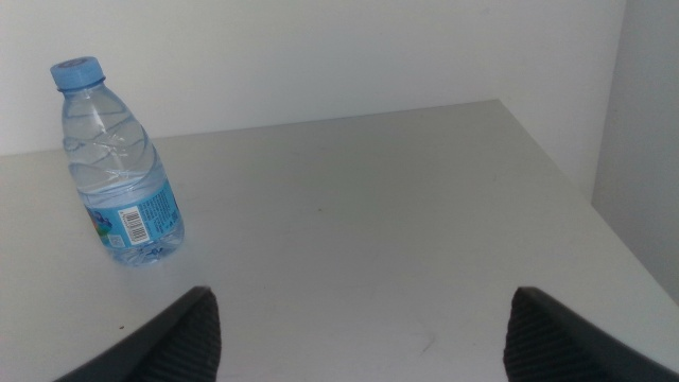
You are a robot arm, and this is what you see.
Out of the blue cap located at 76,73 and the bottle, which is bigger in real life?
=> bottle
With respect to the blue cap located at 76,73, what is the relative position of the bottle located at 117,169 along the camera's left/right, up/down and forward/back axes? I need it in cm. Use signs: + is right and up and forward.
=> (+1.5, -6.4, +2.7)
